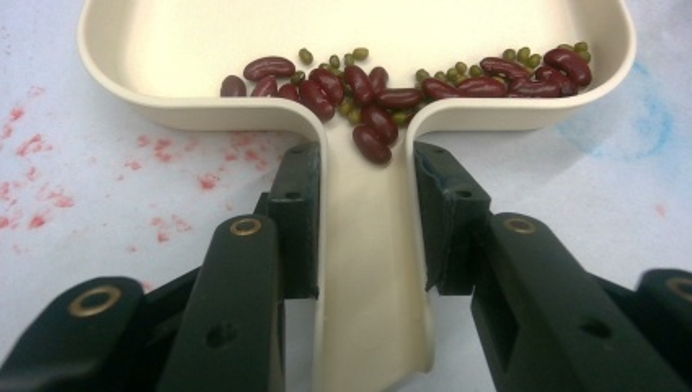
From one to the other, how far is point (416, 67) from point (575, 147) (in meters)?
0.063

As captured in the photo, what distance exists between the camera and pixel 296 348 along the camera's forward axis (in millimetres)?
96

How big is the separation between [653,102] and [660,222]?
0.047 meters

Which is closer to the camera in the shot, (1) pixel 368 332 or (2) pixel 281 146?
(1) pixel 368 332

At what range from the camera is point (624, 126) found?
128mm

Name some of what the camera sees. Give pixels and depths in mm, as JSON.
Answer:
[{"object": "beans", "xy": [384, 87], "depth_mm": 113}]

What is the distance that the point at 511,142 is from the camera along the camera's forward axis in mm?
125

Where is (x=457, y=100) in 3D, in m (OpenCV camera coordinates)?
(0.030, -0.026, 0.094)

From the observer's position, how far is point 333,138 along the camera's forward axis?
11.0 centimetres

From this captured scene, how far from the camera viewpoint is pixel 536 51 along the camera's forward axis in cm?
12.1

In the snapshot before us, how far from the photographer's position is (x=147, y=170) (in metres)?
0.120

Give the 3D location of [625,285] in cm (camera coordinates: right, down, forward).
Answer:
(8.9, 2.8, 11.1)

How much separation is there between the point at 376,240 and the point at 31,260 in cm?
10.8

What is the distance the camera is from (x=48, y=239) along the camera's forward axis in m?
0.112

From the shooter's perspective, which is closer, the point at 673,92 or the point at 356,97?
the point at 356,97

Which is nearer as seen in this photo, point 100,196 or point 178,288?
point 178,288

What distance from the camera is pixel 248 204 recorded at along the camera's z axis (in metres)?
0.116

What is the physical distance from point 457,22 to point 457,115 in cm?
5.1
